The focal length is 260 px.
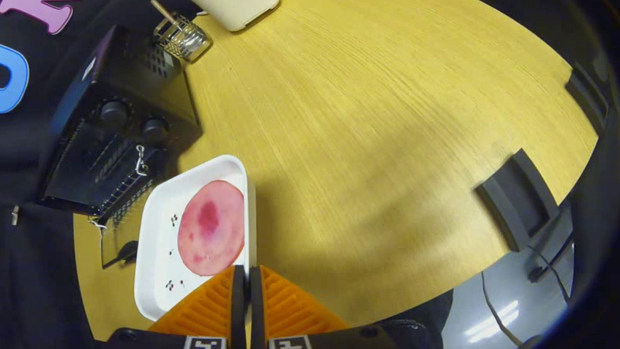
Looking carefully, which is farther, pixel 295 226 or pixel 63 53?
pixel 63 53

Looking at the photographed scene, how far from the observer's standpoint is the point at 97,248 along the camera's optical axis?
45.5 cm

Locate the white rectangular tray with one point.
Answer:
(158, 239)

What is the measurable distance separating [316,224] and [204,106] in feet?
0.96

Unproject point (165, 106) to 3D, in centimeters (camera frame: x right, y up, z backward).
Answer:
(-19.1, 10.6, -29.6)

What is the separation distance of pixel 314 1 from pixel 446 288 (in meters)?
0.49

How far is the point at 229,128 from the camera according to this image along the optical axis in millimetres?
350

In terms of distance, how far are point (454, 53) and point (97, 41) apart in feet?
2.98

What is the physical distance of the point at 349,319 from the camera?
212 mm

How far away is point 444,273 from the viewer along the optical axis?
191 mm

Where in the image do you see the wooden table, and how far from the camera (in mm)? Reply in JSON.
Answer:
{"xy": [371, 129], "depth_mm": 259}

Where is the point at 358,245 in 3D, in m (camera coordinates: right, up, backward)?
(0.048, -0.076, -0.234)

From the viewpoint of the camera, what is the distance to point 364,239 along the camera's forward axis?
233 mm

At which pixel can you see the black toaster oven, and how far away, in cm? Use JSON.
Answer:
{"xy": [110, 129], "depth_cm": 25.8}

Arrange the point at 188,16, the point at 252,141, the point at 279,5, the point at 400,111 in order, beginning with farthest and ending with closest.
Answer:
the point at 188,16
the point at 279,5
the point at 252,141
the point at 400,111

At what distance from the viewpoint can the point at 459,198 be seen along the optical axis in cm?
20.5

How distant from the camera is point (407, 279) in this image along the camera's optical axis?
8.04 inches

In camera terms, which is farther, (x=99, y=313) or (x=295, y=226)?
(x=99, y=313)

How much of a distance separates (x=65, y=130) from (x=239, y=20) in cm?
36.2

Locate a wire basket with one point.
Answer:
[182,37]

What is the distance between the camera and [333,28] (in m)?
0.32
